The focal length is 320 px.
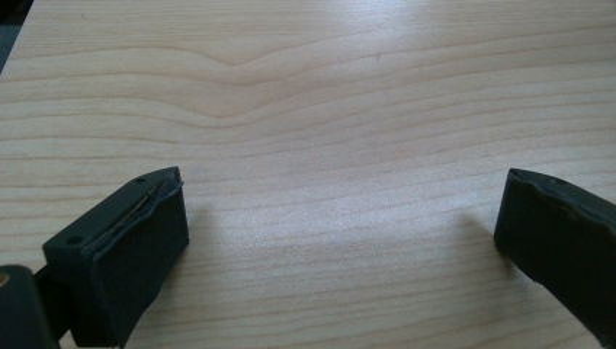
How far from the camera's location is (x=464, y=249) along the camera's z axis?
9.9 centimetres

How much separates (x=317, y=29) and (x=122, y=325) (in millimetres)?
125

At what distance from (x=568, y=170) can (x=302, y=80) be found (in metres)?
0.101

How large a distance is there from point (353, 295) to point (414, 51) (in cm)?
10.0

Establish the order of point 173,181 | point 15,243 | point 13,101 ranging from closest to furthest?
point 173,181, point 15,243, point 13,101

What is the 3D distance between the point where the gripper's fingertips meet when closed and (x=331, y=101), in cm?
3.2

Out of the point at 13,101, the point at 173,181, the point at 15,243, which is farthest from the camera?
the point at 13,101

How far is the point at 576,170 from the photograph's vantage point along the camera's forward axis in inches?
4.29

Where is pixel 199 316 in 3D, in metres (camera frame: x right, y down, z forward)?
(-0.032, 0.041, 0.092)

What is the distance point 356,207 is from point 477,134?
0.176 feet

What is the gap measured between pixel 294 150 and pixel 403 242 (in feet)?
0.157

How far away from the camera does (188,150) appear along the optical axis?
0.372 ft

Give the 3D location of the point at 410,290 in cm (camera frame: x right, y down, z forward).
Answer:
(3.1, 3.5, 9.4)

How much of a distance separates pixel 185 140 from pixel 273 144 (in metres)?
0.033

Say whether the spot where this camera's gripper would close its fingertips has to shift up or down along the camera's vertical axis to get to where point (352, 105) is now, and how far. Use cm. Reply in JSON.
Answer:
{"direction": "up", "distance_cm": 2.8}

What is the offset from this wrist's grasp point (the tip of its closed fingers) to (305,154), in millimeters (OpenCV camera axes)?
(-11, -9, 1)

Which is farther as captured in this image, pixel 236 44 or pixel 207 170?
pixel 236 44

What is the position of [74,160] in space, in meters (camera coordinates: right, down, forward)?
(-0.084, -0.005, 0.112)

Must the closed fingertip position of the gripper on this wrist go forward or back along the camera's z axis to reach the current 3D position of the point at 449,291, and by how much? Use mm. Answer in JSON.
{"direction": "back", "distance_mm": 18}

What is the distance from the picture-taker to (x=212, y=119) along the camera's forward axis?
0.118 metres

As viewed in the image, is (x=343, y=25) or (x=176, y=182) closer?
(x=176, y=182)

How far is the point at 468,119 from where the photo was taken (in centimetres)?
11.7

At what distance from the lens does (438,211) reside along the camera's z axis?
104mm

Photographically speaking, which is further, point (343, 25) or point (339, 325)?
point (343, 25)

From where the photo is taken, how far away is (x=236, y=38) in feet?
0.439

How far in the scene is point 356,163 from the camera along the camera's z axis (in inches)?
4.36

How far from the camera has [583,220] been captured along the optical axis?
0.061m
